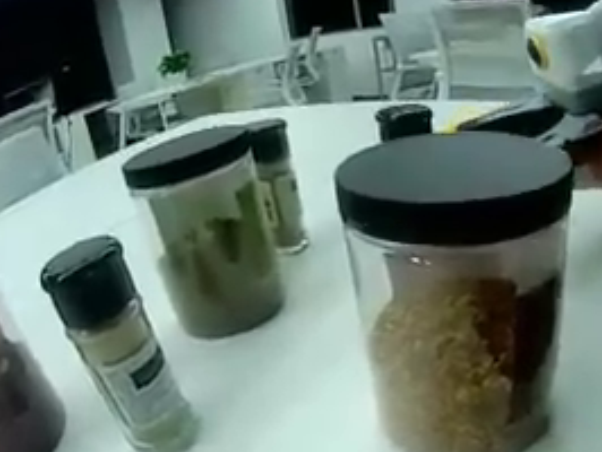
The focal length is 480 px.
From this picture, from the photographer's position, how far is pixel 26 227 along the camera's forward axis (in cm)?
74.1

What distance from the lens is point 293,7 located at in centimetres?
505.7

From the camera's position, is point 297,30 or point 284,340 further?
point 297,30

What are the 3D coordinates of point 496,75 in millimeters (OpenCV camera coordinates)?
(793, -656, 1815)

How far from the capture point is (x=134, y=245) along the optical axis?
50.5 cm

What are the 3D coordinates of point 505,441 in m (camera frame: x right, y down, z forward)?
(0.081, 0.085, 0.163)

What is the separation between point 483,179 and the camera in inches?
5.49

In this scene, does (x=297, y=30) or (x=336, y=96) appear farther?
(x=297, y=30)

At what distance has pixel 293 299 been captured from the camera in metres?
0.330

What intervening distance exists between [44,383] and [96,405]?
38 millimetres

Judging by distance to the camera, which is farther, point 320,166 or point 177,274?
point 320,166

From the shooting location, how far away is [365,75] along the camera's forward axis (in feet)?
15.193

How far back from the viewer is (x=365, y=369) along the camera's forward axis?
9.70 inches

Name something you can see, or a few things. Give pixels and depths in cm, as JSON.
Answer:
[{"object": "big jar", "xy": [460, 294], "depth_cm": 14.0}]

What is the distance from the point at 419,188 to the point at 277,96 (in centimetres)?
409.2

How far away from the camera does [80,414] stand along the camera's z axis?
0.846 ft

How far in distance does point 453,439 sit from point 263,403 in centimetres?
10.9

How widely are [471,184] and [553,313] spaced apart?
5.8 centimetres
